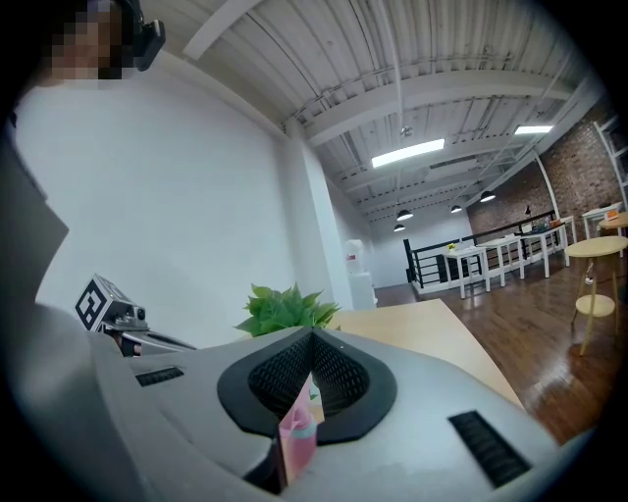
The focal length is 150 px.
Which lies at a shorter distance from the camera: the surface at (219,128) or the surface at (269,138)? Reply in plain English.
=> The surface at (219,128) is closest.
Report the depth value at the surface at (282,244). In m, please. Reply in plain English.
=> It's roughly 1.21 m from the lens.
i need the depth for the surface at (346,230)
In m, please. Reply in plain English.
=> I'd say 3.06 m.
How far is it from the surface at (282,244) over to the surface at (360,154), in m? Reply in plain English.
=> About 2.38 m.
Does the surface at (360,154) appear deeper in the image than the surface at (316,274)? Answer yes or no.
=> Yes
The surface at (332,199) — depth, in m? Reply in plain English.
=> I'd estimate 2.65 m.
